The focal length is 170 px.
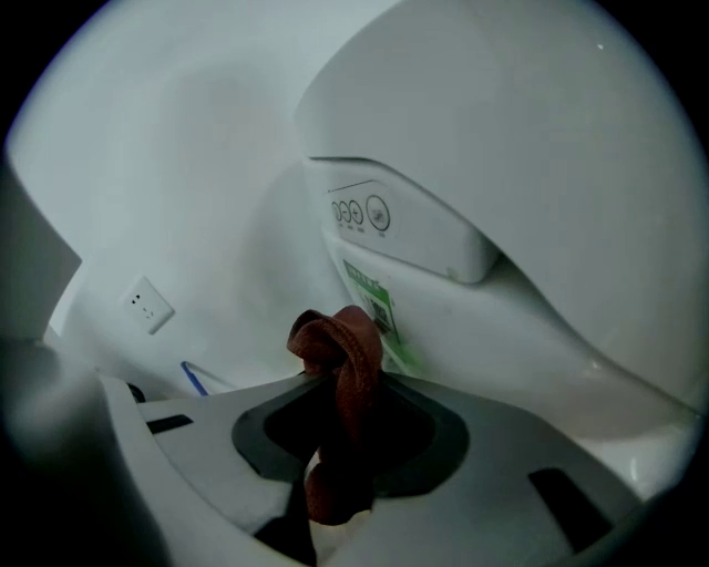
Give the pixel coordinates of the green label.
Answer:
[370,298]

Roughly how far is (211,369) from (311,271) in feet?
1.022

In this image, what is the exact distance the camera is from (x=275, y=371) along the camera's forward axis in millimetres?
364

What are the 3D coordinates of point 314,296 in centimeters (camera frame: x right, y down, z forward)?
(-8.7, 1.9, 34.6)

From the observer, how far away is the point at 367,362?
0.289 feet

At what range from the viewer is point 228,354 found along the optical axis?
289 millimetres

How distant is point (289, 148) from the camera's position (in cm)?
21.8

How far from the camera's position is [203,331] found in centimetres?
24.6

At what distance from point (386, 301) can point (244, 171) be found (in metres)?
0.284

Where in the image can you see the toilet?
(531, 166)

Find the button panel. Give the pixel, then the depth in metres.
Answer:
[361,213], 0.079 metres

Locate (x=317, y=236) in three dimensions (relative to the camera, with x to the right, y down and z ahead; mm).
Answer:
(-71, -95, 301)

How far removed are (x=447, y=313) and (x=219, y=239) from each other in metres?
0.310

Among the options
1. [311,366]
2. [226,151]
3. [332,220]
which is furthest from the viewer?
[226,151]

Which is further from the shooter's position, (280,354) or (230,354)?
(280,354)

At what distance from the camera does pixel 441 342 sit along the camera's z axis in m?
0.072

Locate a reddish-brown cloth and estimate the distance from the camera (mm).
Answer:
(342, 338), 97 mm

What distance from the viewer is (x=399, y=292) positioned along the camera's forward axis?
83 millimetres

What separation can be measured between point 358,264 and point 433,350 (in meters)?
0.070

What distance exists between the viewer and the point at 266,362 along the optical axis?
0.343 m
